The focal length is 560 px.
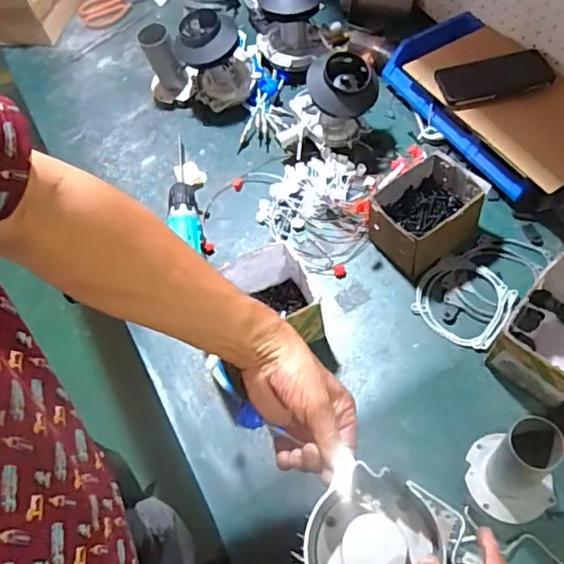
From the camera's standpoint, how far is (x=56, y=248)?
1.374 ft

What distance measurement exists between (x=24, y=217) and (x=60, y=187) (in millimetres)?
31

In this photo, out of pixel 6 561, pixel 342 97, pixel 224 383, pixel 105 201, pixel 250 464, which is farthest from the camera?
pixel 342 97

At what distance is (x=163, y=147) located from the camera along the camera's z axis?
977 millimetres

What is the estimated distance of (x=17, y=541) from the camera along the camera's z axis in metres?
0.273

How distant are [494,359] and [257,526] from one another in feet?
1.118

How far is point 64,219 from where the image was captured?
0.412 metres

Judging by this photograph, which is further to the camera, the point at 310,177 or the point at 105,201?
the point at 310,177

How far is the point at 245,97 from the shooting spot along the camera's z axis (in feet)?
3.244

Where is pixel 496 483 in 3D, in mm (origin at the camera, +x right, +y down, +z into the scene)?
(227, 212, 591)

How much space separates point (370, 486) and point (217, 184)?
576mm

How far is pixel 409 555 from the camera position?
465 mm

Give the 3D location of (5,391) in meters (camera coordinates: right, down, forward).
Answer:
(-0.134, 0.053, 0.289)

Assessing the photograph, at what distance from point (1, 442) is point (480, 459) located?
527 millimetres

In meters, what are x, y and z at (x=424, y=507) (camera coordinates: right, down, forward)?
(0.117, 0.184, 0.464)

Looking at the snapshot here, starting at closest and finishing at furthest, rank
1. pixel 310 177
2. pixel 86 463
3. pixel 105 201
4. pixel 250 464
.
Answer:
1. pixel 86 463
2. pixel 105 201
3. pixel 250 464
4. pixel 310 177

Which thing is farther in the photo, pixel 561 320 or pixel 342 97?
pixel 342 97

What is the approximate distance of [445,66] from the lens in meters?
0.882

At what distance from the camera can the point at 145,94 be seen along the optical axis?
1056 millimetres

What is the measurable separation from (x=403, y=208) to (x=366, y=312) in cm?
16.8

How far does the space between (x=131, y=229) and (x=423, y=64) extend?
0.646m

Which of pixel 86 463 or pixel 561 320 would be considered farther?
pixel 561 320

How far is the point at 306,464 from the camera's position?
1.684 ft
